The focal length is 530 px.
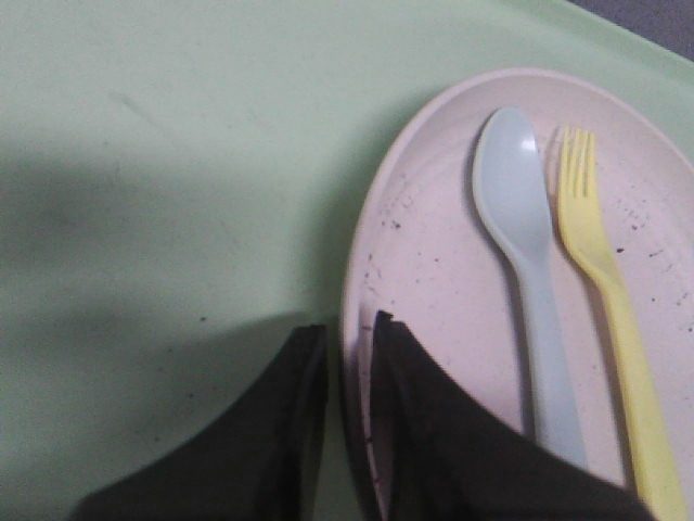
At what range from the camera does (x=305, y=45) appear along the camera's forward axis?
165mm

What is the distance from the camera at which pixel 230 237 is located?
135 millimetres

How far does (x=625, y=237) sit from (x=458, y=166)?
87mm

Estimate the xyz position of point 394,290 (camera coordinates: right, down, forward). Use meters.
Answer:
(0.013, 0.015, 0.150)

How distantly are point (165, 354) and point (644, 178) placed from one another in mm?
195

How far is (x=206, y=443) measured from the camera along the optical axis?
0.072 meters

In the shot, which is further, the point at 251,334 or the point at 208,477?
the point at 251,334

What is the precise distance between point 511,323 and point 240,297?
0.090 metres

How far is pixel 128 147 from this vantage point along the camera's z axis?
0.128m

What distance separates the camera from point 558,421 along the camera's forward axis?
0.540 feet

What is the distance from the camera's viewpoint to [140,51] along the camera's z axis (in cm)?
13.7

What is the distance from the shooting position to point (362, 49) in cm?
17.8

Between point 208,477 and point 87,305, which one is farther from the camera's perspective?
point 87,305

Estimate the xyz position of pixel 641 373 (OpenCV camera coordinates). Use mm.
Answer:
(101, 47, 185)

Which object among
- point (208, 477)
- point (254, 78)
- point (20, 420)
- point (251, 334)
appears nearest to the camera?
point (208, 477)

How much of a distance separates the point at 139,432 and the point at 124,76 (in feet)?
0.275

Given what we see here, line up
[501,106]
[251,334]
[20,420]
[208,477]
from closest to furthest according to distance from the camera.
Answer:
[208,477], [20,420], [251,334], [501,106]

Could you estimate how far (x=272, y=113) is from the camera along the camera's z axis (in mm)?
152

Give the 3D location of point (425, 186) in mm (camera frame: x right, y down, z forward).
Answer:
(24, -16, 167)

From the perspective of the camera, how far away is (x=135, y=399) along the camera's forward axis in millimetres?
113

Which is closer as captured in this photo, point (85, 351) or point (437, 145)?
point (85, 351)

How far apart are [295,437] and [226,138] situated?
0.089 metres

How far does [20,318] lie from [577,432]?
156 mm
